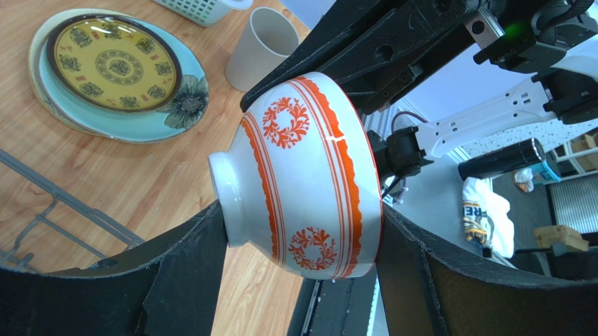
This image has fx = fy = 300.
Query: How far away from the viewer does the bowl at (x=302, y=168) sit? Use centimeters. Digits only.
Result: 12
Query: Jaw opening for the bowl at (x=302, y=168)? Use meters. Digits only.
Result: 0.07
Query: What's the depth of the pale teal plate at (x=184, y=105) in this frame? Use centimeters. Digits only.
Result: 44
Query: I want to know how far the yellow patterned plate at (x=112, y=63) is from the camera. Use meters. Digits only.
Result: 0.40
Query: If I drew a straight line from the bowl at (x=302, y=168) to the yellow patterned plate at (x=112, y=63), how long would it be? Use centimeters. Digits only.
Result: 40
